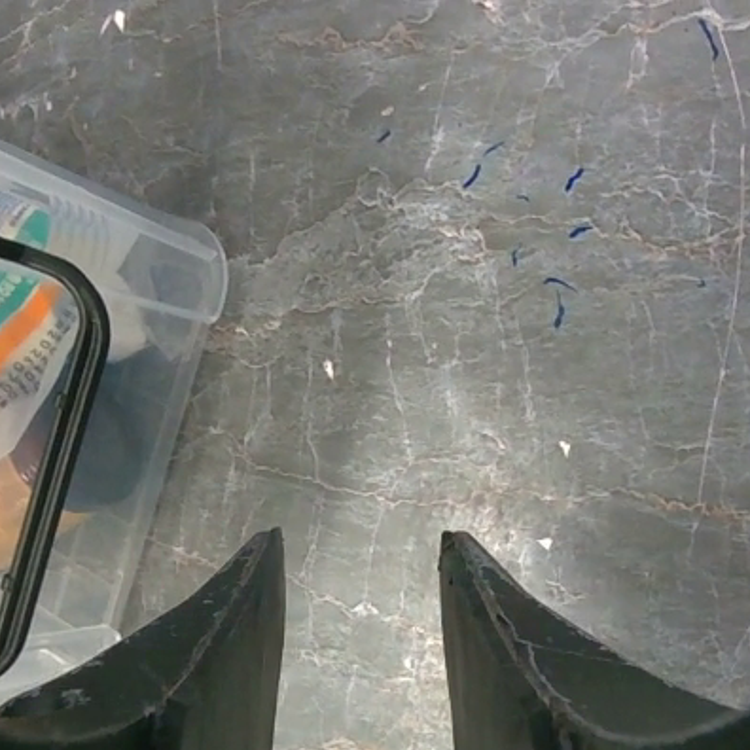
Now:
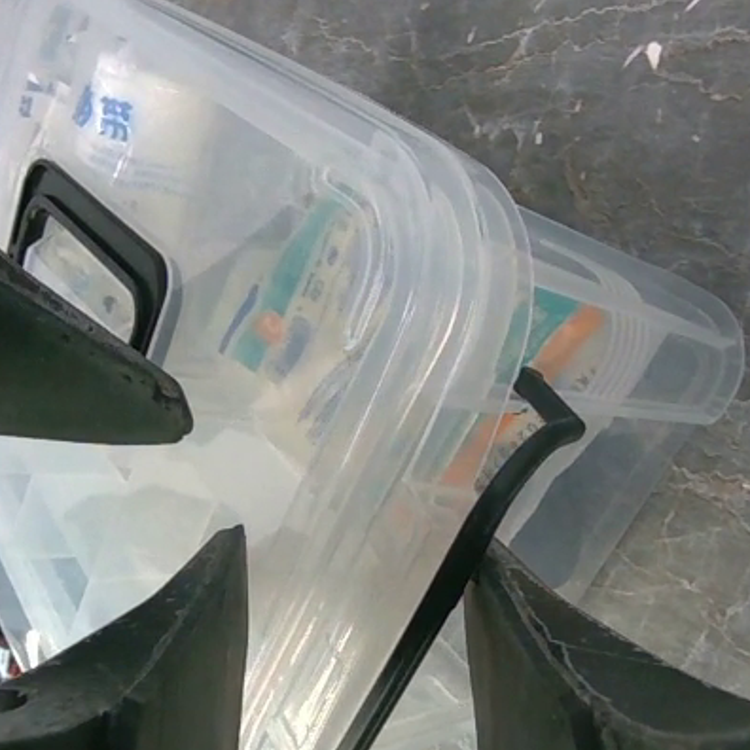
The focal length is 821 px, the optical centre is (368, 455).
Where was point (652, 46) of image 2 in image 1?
[117, 14]
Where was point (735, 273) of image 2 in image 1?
[201, 167]
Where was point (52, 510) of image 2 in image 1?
out of view
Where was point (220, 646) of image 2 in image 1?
on the gripper
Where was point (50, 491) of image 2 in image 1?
out of view
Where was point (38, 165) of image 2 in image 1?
out of view
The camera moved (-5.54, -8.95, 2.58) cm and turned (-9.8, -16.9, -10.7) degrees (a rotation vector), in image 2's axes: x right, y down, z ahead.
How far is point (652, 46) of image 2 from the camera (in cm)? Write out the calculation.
In image 1: (117, 14)
Lens distortion: small
Without the rotation = (117, 14) rotated by (9.8, 16.9, 10.7) degrees = (457, -189)
Parallax in y = -189 - 46 = -235 px
Pixels from centre = -189 - 455 = -644 px
Depth = (focal length * move down - pixels from centre * move ahead) / parallax = (821 * (-8.95) - (-644) * 2.58) / (-235) = (-7347.95 - (-1661.52)) / (-235) = -5686.43 / (-235) = 24.2 cm
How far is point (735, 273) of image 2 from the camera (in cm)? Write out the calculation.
In image 1: (201, 167)
Lens distortion: small
Without the rotation = (201, 167) rotated by (9.8, 16.9, 10.7) degrees = (516, -5)
Parallax in y = -5 - 273 = -278 px
Pixels from centre = -5 - 455 = -460 px
Depth = (focal length * move down - pixels from centre * move ahead) / parallax = (821 * (-8.95) - (-460) * 2.58) / (-278) = (-7347.95 - (-1186.8)) / (-278) = -6161.15 / (-278) = 22.2 cm
